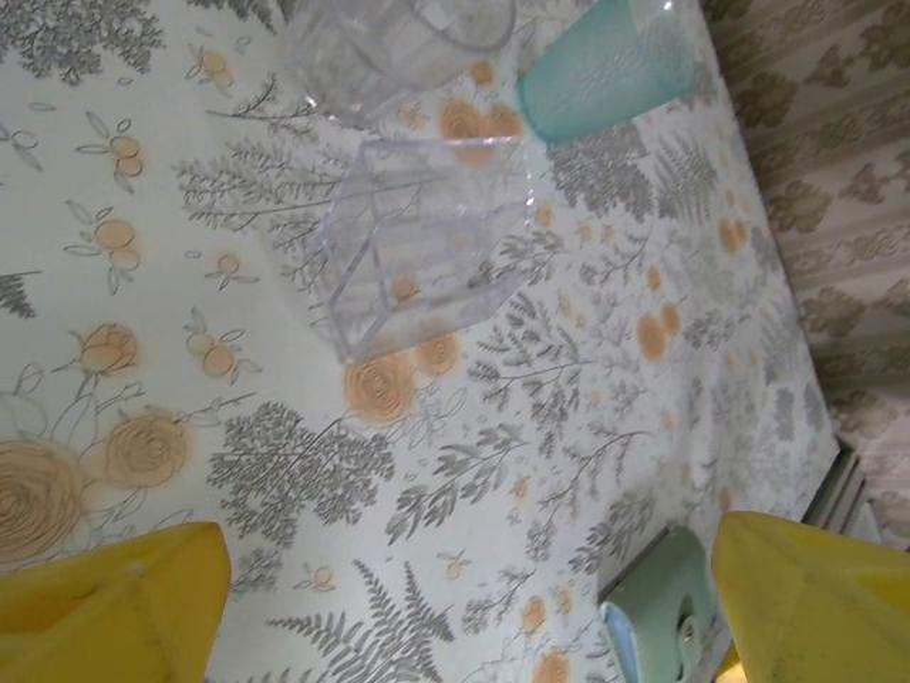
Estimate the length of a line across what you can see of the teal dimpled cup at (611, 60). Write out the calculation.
True span: about 11.3 cm
Endpoints: (519, 96), (687, 32)
Span in pixels = sqrt((687 - 519)^2 + (96 - 32)^2) = 180 px
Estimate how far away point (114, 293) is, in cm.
20.6
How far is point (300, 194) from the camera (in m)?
0.265
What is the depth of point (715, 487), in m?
0.475
